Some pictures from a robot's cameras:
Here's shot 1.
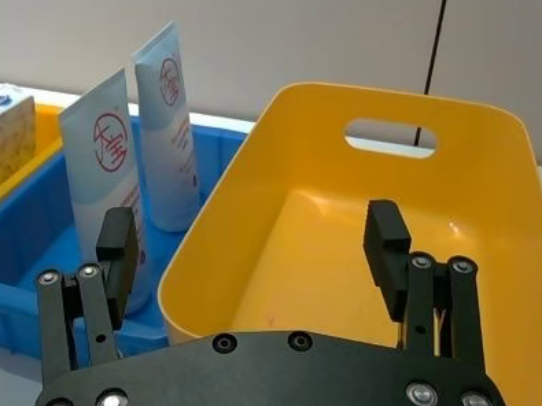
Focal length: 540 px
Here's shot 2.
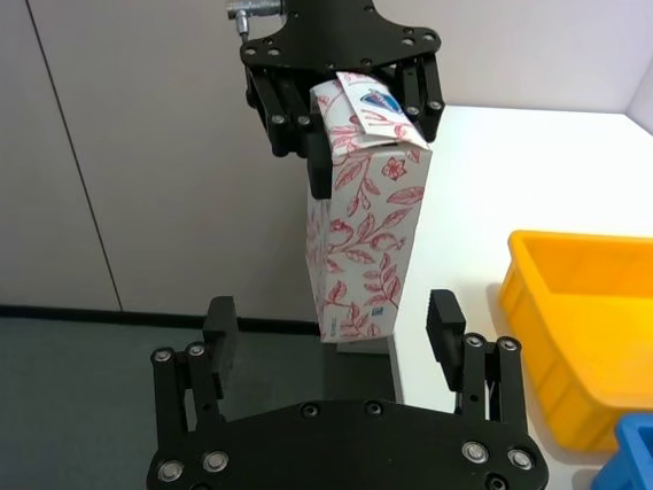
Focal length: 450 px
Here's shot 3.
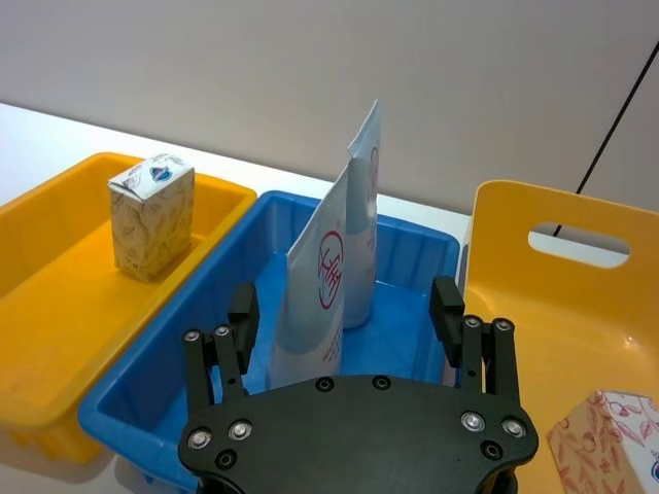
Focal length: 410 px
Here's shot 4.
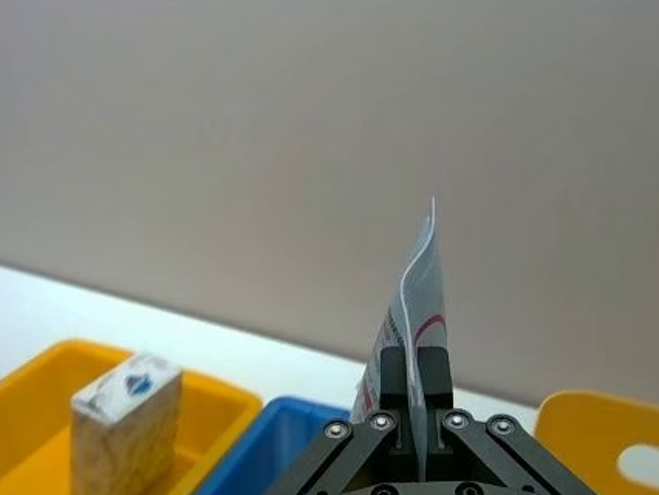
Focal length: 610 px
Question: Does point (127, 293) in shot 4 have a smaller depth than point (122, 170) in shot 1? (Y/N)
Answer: N

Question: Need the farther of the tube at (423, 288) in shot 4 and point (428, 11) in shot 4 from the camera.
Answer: point (428, 11) in shot 4

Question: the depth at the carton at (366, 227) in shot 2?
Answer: 16.7 centimetres

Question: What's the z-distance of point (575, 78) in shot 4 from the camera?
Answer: 42.3 centimetres

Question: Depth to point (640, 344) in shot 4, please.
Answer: 47.6 centimetres

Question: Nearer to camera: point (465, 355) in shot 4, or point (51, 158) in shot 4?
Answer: point (465, 355) in shot 4

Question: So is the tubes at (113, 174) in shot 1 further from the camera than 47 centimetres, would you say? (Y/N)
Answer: N

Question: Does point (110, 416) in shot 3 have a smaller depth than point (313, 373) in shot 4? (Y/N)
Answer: Y

